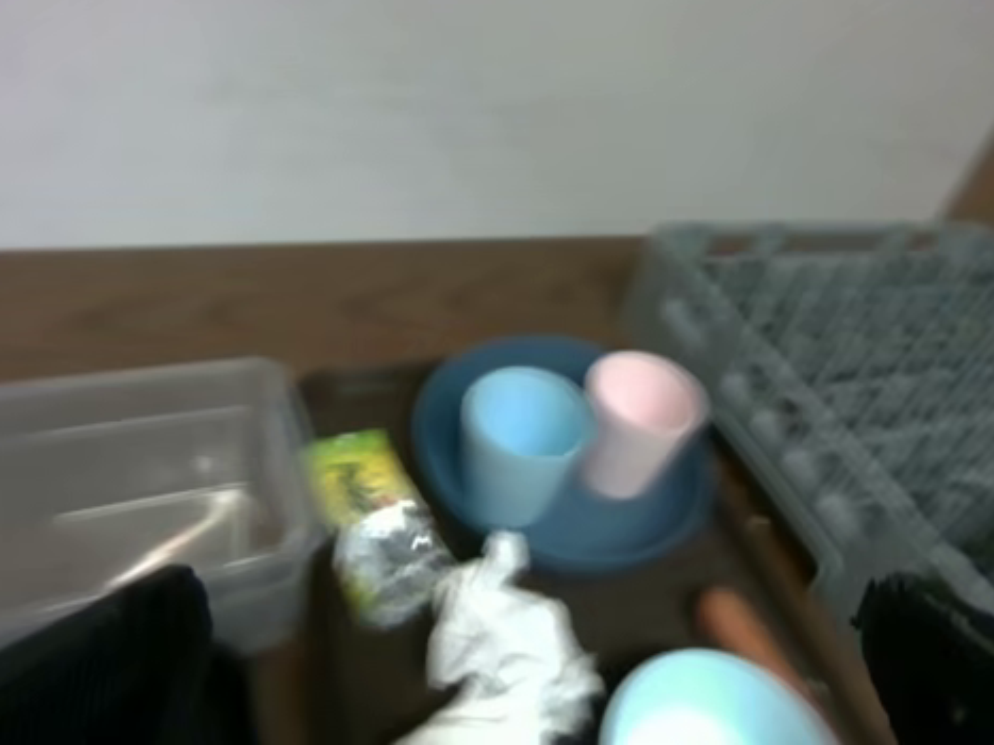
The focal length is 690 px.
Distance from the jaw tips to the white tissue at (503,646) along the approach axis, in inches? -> 7 in
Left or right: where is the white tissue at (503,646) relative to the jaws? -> left
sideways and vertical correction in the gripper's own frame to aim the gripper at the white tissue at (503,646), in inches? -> left: 1 in, then down: 9 in
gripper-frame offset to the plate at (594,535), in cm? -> right: 4 cm, then down: 23 cm, then forward: 29 cm
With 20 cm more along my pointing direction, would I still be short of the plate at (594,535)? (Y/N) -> Y
